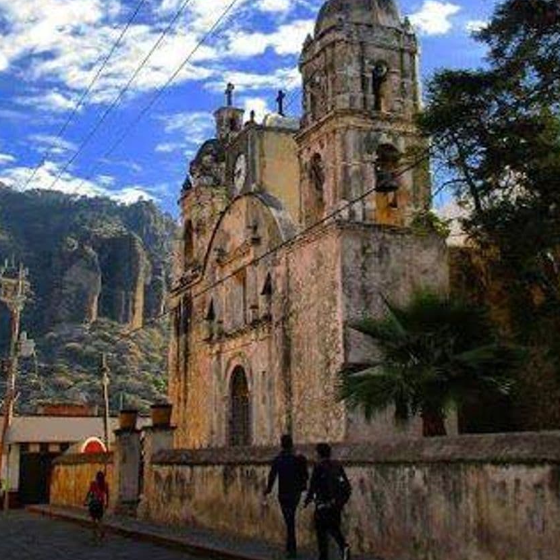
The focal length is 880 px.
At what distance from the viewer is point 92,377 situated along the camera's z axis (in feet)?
260

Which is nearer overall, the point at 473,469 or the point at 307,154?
the point at 473,469

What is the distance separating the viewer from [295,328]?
2267cm

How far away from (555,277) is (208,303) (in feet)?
49.4

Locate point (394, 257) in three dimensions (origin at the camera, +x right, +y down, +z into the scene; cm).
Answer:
(273, -54, 2103)

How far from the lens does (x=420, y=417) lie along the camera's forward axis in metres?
18.5

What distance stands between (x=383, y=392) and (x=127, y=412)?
9.10 meters

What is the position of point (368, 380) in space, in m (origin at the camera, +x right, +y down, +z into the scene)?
(1.47, 1.68, 14.77)

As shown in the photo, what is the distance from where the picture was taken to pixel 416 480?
956 cm

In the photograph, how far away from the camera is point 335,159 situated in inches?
1034

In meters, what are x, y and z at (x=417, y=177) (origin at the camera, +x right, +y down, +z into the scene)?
(4.21, -3.14, 26.79)

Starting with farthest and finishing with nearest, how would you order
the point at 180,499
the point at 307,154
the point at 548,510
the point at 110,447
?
the point at 110,447 → the point at 307,154 → the point at 180,499 → the point at 548,510

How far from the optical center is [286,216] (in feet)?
86.6

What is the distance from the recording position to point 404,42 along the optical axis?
91.0 feet

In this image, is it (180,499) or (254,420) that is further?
(254,420)

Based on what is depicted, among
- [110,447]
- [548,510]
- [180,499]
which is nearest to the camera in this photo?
[548,510]

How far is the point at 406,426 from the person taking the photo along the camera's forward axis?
60.5 feet

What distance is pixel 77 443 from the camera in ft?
115

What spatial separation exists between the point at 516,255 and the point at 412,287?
3421mm

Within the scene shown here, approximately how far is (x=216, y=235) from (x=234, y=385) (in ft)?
17.2

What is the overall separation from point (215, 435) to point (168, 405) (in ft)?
31.0

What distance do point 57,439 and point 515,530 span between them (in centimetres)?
2974

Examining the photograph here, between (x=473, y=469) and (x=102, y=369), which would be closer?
(x=473, y=469)
